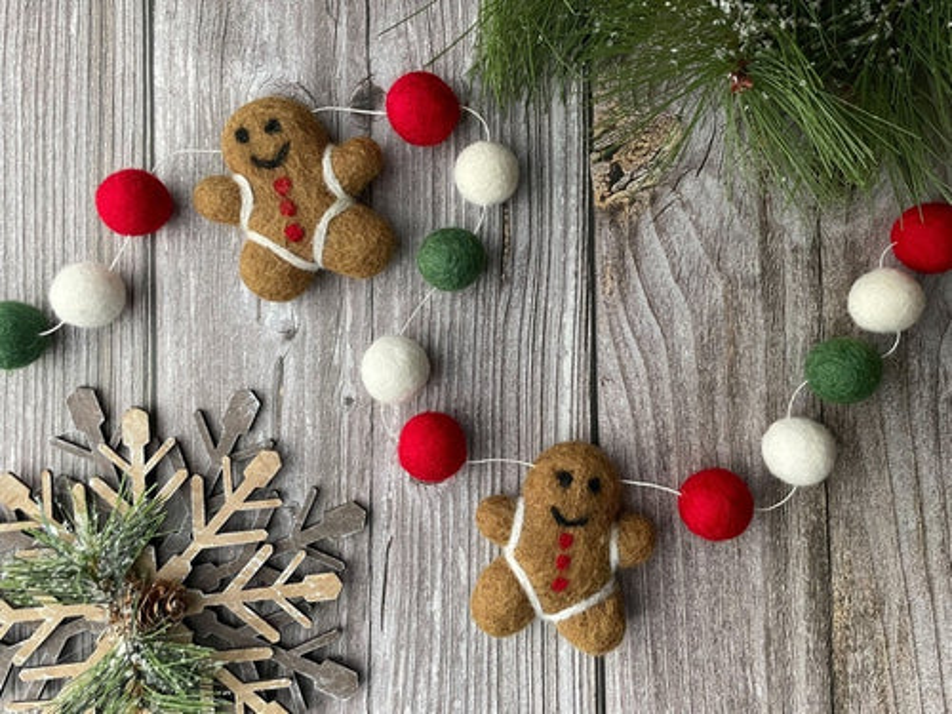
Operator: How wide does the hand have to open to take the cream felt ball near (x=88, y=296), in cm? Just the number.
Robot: 2.5
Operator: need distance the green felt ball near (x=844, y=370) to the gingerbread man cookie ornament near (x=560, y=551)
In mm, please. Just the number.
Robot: 107
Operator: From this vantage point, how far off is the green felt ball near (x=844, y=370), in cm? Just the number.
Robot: 50.3
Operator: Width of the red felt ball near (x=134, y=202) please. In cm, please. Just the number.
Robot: 2.6
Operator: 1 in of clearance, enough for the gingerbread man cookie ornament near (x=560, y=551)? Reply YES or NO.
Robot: NO
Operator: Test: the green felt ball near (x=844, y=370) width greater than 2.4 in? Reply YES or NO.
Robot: NO
